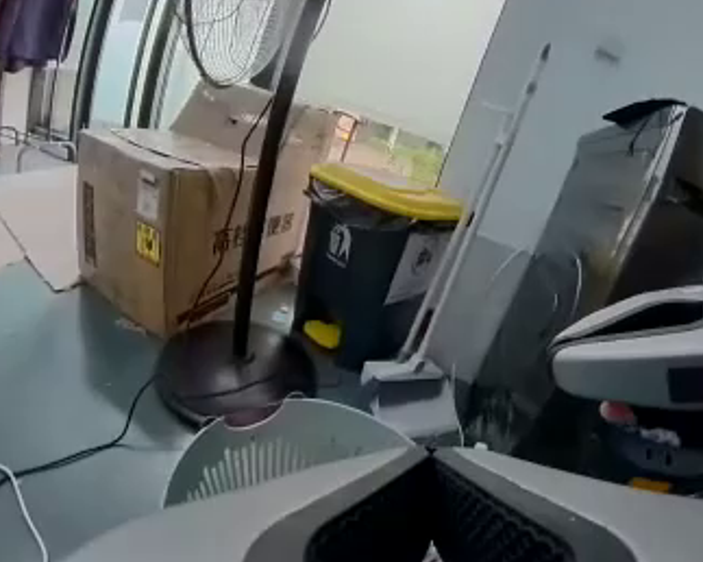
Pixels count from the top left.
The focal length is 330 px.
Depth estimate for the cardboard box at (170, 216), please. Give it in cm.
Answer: 75.5 centimetres.
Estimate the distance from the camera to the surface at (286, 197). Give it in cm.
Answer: 115.7 centimetres.
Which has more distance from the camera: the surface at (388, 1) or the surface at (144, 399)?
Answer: The surface at (388, 1).
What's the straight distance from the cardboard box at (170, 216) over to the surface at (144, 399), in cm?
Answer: 42.2 centimetres.
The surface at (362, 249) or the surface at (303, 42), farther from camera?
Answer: The surface at (362, 249).
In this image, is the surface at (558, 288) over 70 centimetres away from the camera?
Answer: No.
